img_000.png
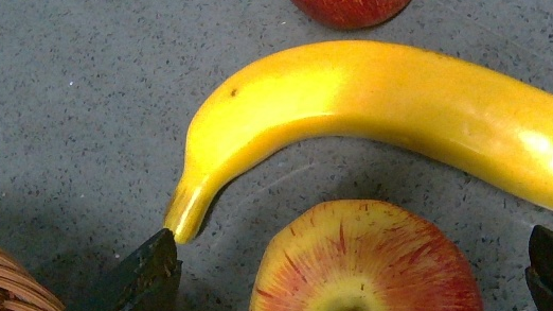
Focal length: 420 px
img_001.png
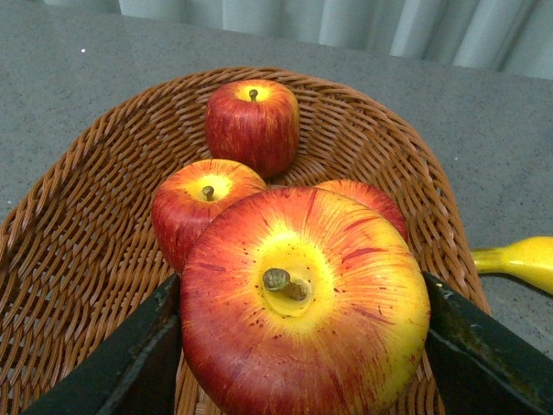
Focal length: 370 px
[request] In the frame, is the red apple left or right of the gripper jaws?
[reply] left
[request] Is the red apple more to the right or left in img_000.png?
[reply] right
